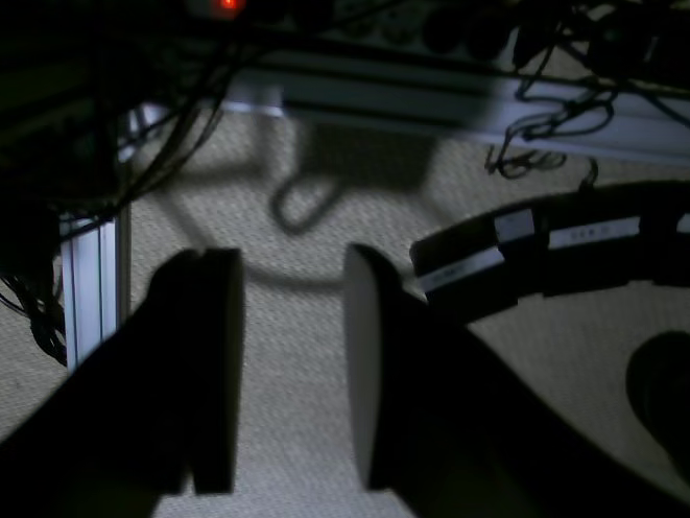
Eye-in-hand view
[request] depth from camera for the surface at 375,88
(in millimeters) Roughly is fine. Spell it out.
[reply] Five hundred sixty millimetres.
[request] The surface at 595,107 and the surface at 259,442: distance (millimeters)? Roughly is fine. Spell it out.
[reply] Five hundred seventy-five millimetres.
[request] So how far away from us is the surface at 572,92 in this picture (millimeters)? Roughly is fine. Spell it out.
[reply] Five hundred sixty-six millimetres.
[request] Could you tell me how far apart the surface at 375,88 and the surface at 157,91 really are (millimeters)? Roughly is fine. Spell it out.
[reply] Two hundred five millimetres.
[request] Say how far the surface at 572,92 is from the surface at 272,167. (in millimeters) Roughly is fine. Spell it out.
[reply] Three hundred five millimetres.
